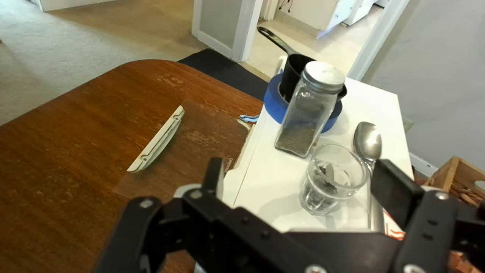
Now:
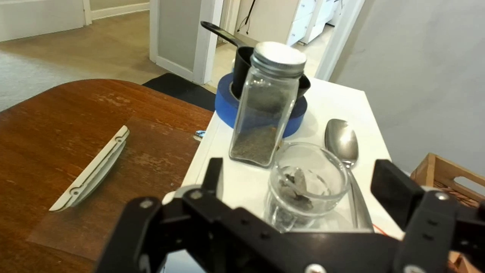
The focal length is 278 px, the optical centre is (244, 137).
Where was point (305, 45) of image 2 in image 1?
[349, 26]
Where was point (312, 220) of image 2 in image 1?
[336, 202]
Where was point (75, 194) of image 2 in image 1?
[145, 160]
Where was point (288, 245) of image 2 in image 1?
on the gripper
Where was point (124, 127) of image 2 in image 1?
[180, 107]
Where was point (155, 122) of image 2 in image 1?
[204, 103]
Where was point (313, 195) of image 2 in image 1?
[338, 184]
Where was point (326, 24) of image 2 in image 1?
[374, 4]
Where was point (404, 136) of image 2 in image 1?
[441, 132]
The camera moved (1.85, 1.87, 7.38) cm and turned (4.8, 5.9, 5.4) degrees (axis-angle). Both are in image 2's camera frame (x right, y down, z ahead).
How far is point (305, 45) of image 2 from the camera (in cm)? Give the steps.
Match in image 1: (349, 26)
Lens distortion: small
Without the rotation = (349, 26) rotated by (-4.8, -5.9, -5.4) degrees = (306, 48)
Parallax in y = 48 − 45 = 3 px, too small to triangulate
Depth by eye ≈ 367.1 cm
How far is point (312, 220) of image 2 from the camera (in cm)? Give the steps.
Match in image 1: (336, 202)
Lens distortion: small
Without the rotation = (336, 202) rotated by (-4.8, -5.9, -5.4) degrees = (314, 217)
Parallax in y = 217 − 220 = -3 px, too small to triangulate
Depth by eye ≈ 18.7 cm
